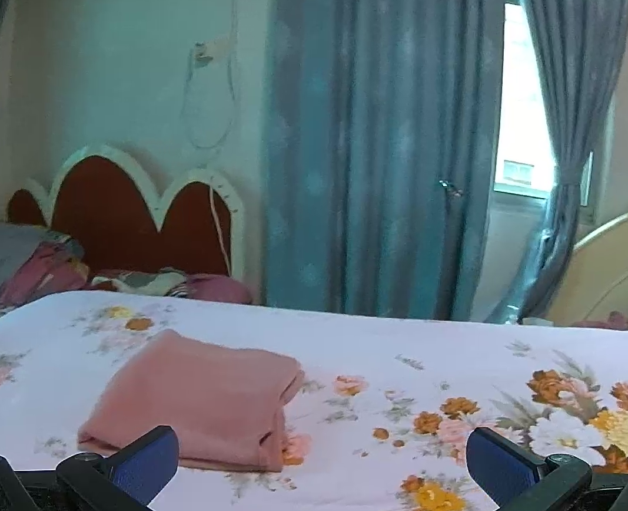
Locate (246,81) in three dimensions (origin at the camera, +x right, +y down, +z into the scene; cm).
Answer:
(-27.4, -71.7, 168.1)

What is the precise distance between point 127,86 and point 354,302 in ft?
4.564

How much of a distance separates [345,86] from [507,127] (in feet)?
2.051

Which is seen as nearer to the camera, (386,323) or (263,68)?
(386,323)

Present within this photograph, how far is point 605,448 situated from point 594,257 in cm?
131.2

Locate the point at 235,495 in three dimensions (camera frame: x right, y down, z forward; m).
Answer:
(-0.080, 0.234, 0.380)

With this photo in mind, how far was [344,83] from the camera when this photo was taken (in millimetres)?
1546

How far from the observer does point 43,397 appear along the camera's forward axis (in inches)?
20.08

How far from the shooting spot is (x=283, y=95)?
158.6cm

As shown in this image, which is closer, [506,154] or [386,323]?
[386,323]

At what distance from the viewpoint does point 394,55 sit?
4.821 ft

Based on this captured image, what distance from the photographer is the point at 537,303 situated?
152.7 centimetres

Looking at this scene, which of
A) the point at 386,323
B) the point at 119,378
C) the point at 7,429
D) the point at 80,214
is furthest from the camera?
the point at 80,214

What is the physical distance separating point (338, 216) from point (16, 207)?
165.1 centimetres

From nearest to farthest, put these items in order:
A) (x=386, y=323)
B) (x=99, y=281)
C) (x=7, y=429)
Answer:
(x=7, y=429)
(x=386, y=323)
(x=99, y=281)

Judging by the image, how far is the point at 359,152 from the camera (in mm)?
1574

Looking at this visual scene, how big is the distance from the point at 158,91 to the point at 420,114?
1098mm

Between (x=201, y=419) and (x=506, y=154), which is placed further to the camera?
(x=506, y=154)

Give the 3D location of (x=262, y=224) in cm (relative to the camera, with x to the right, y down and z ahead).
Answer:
(-20.7, -12.7, 177.3)

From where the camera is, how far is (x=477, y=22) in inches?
53.04

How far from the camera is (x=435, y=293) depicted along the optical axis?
160.9cm

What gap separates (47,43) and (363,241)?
1.957m

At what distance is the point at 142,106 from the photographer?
176.8cm
